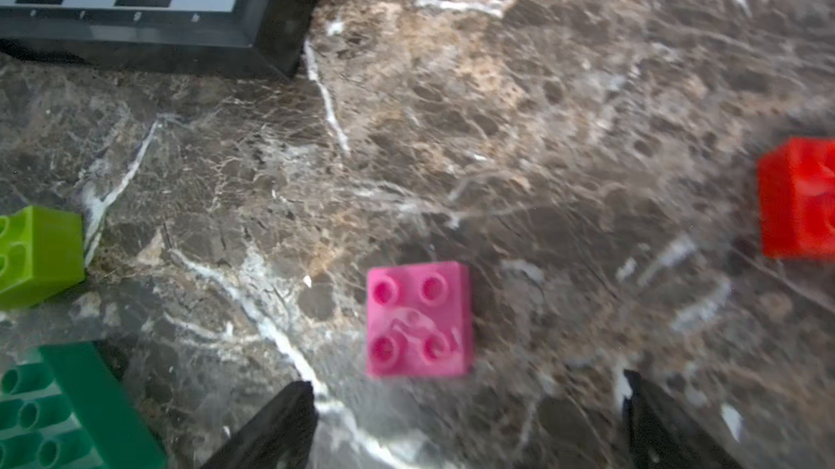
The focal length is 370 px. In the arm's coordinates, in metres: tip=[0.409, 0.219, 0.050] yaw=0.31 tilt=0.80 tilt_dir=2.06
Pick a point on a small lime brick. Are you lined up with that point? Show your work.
Small lime brick: at (32, 260)
Spot straight below the gripper: (487, 375)
Offset right in the picture ~ -0.186 m
Offset up in the picture ~ 0.038 m
Picture right, in the arm's axes = (cos(yaw), sin(yaw)) = (cos(0.31), sin(0.31)) = (0.952, 0.305)
Picture up, in the arm's axes = (-sin(yaw), cos(yaw)) = (-0.305, 0.952)
Move = offset right * picture right + offset up * picture up = -0.186 * (0.952, 0.305) + 0.038 * (-0.305, 0.952) = (-0.189, -0.021) m
Target = tip + move = (0.409, 0.219) + (-0.189, -0.021) = (0.220, 0.198) m
Distance to move = sqrt((-0.189)**2 + (-0.021)**2) = 0.190 m
Lined up (within 0.02 m)? 0.190 >= 0.02, so no
